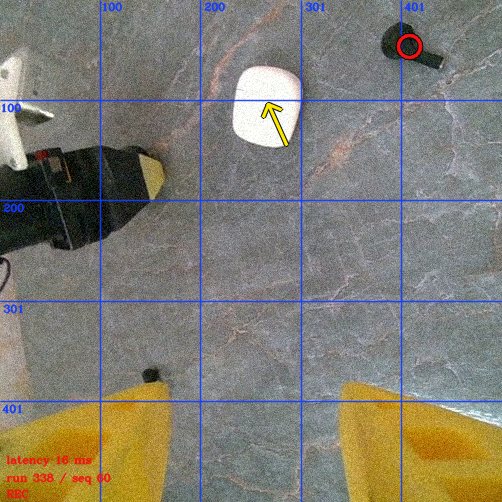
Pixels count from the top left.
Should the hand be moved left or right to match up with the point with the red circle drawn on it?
right
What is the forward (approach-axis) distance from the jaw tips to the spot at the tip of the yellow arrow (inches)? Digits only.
7.3
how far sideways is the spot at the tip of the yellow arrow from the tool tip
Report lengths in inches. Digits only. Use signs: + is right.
+0.3
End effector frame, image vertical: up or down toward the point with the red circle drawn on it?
up
